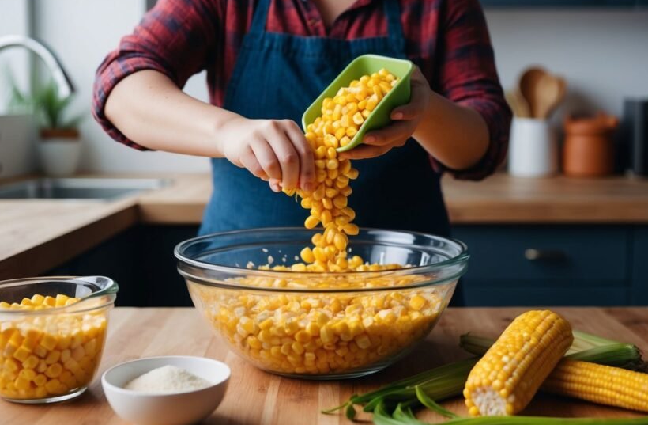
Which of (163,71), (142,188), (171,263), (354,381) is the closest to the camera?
(354,381)

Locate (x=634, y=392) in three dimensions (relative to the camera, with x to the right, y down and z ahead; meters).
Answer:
(0.35, 0.20, 0.92)

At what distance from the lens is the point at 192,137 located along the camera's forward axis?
1.28 m

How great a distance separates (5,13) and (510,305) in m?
2.04

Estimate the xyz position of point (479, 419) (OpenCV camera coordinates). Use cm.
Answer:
(16, 21, 83)

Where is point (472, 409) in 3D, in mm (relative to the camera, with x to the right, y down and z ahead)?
(162, 215, 904)

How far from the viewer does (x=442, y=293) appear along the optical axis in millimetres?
1081

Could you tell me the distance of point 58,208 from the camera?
215cm

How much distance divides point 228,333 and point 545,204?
1.49 meters

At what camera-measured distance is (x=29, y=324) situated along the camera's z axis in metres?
0.94

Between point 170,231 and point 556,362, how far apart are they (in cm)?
155

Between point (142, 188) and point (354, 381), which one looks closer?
point (354, 381)

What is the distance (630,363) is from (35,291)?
76cm

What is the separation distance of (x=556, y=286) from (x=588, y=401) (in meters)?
1.49

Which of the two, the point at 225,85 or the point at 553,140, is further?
the point at 553,140

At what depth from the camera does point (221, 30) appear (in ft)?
5.59

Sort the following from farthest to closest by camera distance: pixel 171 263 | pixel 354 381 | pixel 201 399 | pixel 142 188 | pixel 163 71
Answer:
pixel 142 188
pixel 171 263
pixel 163 71
pixel 354 381
pixel 201 399

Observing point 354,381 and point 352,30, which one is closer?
point 354,381

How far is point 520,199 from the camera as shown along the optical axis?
2359 millimetres

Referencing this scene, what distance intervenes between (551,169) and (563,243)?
0.65m

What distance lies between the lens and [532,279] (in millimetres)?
2397

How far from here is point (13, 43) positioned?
7.41 ft

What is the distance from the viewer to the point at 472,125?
153cm
